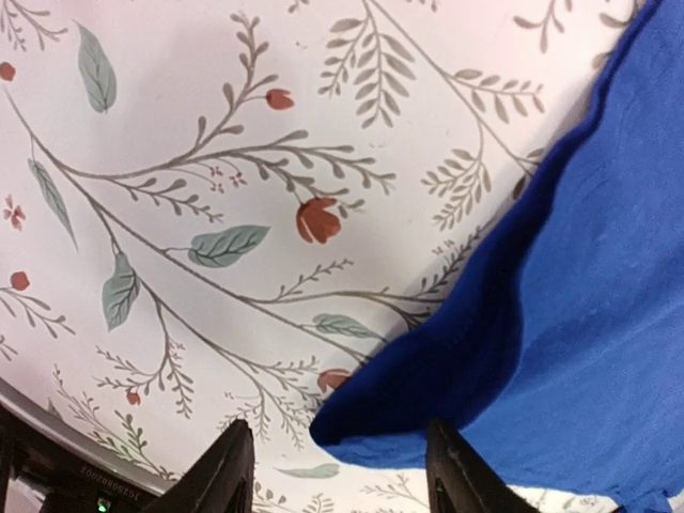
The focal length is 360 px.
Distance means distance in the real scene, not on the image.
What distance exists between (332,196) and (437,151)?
3.0cm

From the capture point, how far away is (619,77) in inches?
3.09

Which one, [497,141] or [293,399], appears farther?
[293,399]

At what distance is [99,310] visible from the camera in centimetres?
10.2

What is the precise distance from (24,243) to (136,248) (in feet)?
0.153

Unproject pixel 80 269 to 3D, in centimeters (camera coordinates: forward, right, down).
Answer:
(9.6, -8.2, 0.6)

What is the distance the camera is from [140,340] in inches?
4.23

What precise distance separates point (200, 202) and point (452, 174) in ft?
0.221

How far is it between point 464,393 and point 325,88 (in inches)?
4.09

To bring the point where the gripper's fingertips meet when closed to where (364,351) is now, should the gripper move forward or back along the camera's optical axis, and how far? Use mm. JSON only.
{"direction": "forward", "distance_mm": 21}

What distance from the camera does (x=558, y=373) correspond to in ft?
0.394

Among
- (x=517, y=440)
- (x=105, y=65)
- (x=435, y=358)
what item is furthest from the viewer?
(x=517, y=440)

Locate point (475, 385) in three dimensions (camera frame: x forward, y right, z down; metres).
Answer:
(0.112, 0.046, 0.045)

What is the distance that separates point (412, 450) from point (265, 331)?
0.075 m

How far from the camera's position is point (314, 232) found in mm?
97

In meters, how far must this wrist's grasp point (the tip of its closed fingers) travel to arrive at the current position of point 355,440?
0.034

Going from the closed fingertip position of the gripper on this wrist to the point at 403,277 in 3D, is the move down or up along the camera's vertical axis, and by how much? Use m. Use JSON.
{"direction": "up", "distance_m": 0.044}

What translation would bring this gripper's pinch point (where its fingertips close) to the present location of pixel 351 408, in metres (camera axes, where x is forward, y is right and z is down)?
(0.027, 0.004, 0.004)

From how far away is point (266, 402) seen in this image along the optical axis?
12.1cm

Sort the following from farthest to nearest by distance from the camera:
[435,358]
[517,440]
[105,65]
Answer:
[517,440] > [435,358] > [105,65]

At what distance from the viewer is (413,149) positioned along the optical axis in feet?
0.293

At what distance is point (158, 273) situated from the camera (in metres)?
0.098

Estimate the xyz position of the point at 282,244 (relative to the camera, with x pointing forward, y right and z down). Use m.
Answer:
(0.098, -0.015, -0.002)

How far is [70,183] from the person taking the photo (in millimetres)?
85

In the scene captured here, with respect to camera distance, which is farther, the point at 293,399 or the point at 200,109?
the point at 293,399

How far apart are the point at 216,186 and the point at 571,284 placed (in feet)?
0.382

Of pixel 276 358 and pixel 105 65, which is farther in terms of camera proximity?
pixel 276 358
